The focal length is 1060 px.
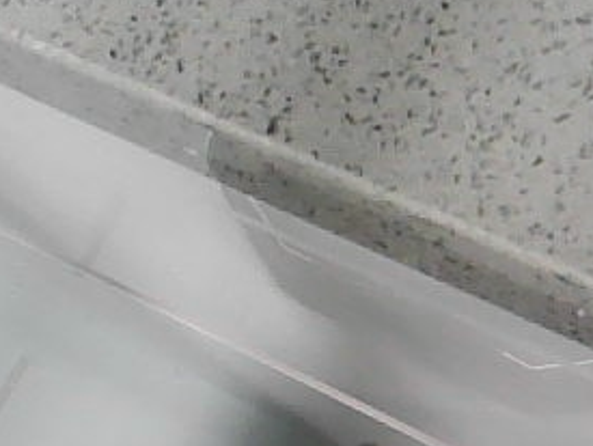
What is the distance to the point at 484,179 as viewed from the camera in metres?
0.224

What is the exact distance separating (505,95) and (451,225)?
3.3 cm

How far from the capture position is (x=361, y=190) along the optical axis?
0.228 meters

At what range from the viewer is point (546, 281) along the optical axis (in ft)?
0.701

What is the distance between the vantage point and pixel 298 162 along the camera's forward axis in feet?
0.763

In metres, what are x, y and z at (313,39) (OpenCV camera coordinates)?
(0.004, -0.042, 0.244)

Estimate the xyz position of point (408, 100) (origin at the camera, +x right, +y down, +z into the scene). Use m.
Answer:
(0.025, -0.027, 0.234)

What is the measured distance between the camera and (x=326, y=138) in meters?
0.234

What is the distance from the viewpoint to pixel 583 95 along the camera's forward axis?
0.227 meters

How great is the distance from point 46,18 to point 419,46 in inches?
3.53

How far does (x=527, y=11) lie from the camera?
0.238 meters

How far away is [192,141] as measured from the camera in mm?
246

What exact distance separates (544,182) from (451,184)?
1.9 centimetres

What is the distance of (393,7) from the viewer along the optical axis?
0.801 feet

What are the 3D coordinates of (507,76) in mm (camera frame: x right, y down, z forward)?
(46, -32, 232)
